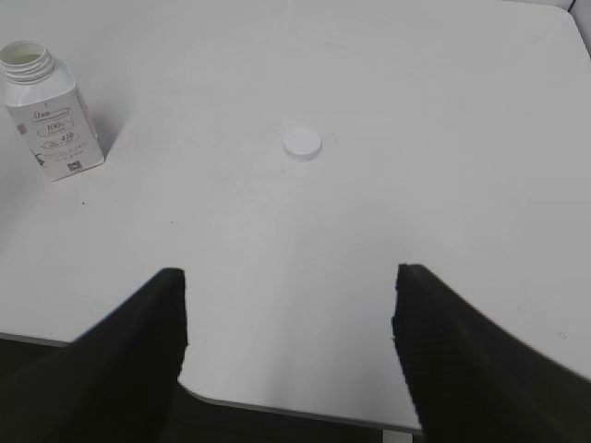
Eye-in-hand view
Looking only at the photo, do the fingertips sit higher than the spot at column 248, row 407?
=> Yes.
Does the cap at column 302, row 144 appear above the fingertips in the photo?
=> Yes.
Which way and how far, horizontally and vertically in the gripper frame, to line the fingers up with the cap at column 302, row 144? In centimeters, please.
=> 1.5 cm to the right / 6.3 cm down.
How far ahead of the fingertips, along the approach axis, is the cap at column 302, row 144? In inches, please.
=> 13.7 in.
